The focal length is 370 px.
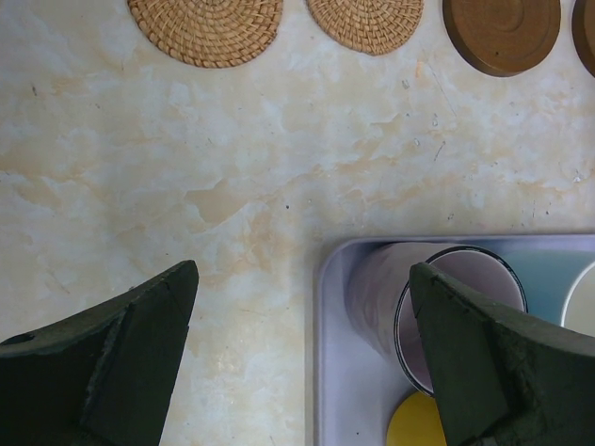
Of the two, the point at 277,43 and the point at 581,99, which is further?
the point at 581,99

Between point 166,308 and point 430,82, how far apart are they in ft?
0.905

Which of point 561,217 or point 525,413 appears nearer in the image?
point 525,413

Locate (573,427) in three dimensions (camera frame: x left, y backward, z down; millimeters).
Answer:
(-47, -62, 35)

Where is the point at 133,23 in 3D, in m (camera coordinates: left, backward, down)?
(0.112, -0.249, -0.135)

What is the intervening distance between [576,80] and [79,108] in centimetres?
41.5

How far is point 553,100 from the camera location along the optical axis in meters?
0.327

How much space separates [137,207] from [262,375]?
150mm

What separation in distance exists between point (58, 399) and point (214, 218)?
19.8cm

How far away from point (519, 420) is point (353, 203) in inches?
8.62

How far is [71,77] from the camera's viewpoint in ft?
0.791

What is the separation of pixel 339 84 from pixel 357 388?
0.772ft

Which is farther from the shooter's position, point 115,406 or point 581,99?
point 581,99

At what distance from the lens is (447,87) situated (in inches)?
11.93

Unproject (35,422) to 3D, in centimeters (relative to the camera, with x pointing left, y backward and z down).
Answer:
(4.6, -6.4, 3.5)

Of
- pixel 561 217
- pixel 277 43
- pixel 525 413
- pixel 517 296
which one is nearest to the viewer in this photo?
pixel 525 413

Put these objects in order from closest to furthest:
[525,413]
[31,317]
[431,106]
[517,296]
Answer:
[525,413], [517,296], [31,317], [431,106]

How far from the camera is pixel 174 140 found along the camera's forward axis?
256mm

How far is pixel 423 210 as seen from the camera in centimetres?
29.8

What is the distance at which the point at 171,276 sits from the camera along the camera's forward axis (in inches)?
4.99

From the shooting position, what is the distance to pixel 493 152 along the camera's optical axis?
31.3cm

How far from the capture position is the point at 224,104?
26.3 centimetres

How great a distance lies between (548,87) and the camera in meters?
0.326
